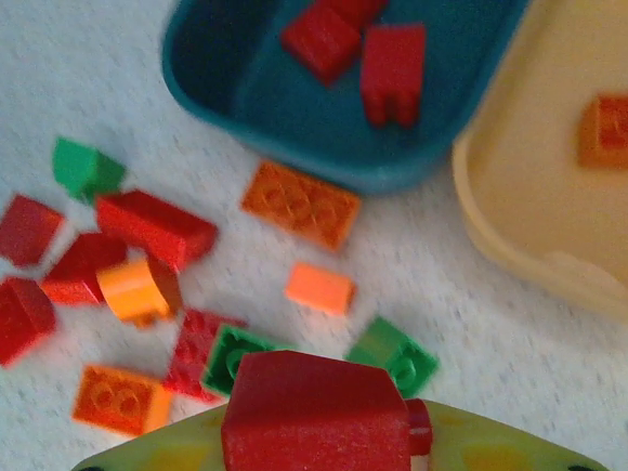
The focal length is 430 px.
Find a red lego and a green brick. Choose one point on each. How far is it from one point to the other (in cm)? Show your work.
Red lego: at (393, 48), depth ≈ 22.5 cm
Green brick: at (383, 347), depth ≈ 21.2 cm
Gap in the image plane ≈ 15.7 cm
Depth gap = 22.5 − 21.2 = 1.3 cm
Total distance = √(gap in the image plane² + depth gap²) = √(15.7² + 1.3²) = 15.8 cm
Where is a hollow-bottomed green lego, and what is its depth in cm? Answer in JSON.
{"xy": [234, 341], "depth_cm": 21.5}
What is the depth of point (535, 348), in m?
0.22
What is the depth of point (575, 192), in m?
0.23
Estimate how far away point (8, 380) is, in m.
0.27
